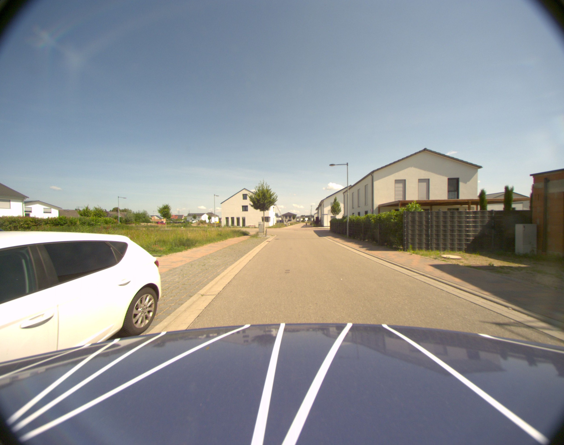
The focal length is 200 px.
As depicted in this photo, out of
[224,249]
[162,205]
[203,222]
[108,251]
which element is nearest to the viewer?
[108,251]

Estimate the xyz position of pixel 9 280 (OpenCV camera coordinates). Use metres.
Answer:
(-2.17, 0.44, 1.57)

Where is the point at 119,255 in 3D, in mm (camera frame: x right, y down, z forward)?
(-2262, 427, 2731)

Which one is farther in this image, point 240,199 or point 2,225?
point 240,199

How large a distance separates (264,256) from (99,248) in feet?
25.1

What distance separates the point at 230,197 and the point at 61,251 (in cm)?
4831

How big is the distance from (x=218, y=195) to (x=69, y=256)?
34765 millimetres

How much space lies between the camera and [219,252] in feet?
36.4

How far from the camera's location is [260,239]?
18.7 metres

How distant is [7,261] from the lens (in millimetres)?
1654

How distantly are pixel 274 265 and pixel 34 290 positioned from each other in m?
6.44

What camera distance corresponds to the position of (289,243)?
51.2 ft

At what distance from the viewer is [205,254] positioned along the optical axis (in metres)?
10.3

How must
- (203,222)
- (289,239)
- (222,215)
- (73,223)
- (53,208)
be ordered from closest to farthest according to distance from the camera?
(289,239)
(73,223)
(222,215)
(203,222)
(53,208)

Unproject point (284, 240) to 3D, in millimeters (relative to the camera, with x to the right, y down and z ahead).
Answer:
(172, 1443, 18217)

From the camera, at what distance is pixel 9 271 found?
1575 millimetres

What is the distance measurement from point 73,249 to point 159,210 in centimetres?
4784

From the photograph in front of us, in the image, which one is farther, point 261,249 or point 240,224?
point 240,224

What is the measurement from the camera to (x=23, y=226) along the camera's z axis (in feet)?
77.5

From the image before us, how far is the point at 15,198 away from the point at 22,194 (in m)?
1.78

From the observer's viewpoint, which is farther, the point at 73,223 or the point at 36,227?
the point at 73,223

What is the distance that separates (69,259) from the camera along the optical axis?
207 cm

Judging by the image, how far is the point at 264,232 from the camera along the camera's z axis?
22498mm
